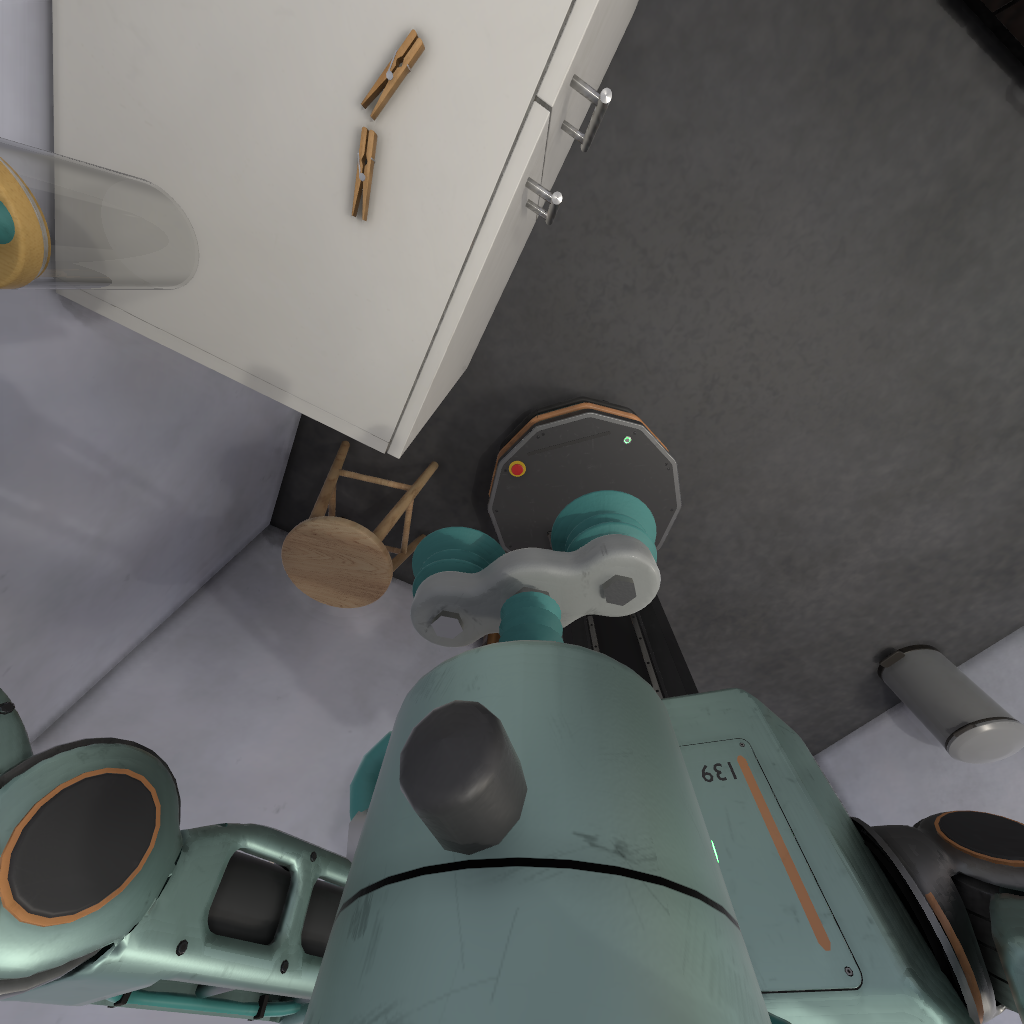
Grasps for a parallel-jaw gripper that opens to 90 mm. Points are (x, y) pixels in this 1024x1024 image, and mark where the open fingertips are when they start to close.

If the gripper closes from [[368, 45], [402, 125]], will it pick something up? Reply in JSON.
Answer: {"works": true}

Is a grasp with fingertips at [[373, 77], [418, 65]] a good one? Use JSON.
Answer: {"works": false, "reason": "slips"}

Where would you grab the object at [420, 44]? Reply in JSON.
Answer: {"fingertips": [[375, 53], [408, 98]]}

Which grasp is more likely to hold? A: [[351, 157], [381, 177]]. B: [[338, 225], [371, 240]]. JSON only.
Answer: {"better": "A", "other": "misses"}

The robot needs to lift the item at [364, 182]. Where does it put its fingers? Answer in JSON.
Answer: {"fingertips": [[345, 168], [383, 183]]}

